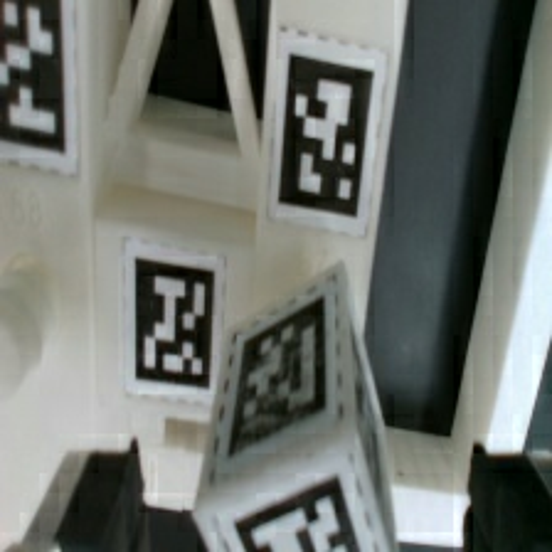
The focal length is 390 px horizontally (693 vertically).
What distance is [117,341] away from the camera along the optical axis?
0.344 feet

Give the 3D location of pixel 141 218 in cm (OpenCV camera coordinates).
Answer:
(-3.5, -0.8, 10.0)

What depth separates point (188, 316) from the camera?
0.10 metres

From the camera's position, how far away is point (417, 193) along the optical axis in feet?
0.66

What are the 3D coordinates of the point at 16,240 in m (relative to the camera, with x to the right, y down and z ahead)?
(-0.066, -0.004, 0.098)

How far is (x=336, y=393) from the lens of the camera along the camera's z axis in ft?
0.23

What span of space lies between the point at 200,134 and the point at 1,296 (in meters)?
0.05

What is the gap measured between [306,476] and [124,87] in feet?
0.23

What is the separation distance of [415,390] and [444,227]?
5.7 centimetres

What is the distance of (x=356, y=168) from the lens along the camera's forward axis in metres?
0.10

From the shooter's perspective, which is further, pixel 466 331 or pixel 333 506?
pixel 466 331

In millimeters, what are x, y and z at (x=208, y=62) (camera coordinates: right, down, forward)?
(-34, -55, 184)

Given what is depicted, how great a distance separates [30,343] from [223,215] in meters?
0.05

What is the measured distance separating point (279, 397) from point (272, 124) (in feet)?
0.12

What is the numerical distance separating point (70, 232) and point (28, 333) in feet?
0.05

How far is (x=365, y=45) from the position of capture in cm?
9.1

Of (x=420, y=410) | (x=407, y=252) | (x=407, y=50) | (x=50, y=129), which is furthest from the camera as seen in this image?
(x=420, y=410)

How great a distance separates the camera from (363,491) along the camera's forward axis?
2.74 inches

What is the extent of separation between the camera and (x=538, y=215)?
0.17 meters

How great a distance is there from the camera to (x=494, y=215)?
20.4 cm

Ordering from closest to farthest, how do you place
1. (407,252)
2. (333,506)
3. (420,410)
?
(333,506)
(407,252)
(420,410)

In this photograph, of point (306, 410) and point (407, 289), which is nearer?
point (306, 410)

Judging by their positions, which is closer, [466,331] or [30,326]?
[30,326]
